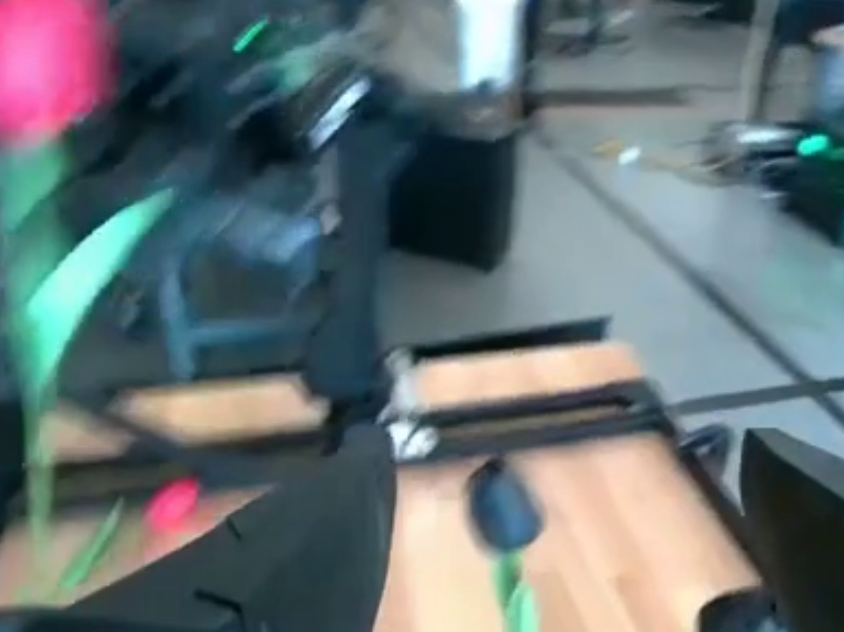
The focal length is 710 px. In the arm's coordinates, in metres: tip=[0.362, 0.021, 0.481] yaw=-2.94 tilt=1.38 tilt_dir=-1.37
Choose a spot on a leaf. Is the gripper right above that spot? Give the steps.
Leaf: at (64, 297)
Spot straight below the gripper: below the picture
Error right in the picture ≈ -0.187 m
Error up in the picture ≈ 0.177 m
Picture right, in the arm's axes = (cos(yaw), sin(yaw)) = (cos(-2.94), sin(-2.94)) = (-0.980, -0.200)
Picture up, in the arm's axes = (-sin(yaw), cos(yaw)) = (0.200, -0.980)
Move = error right × picture right + error up × picture up = -0.187 × (-0.980, -0.200) + 0.177 × (0.200, -0.980) = (0.219, -0.136) m
New position = tip + move = (0.362, 0.021) + (0.219, -0.136) = (0.581, -0.115) m
Length of the move = √(0.219² + (-0.136)²) = 0.258 m
Lined up (within 0.02 m)? 0.258 ≥ 0.02, so no
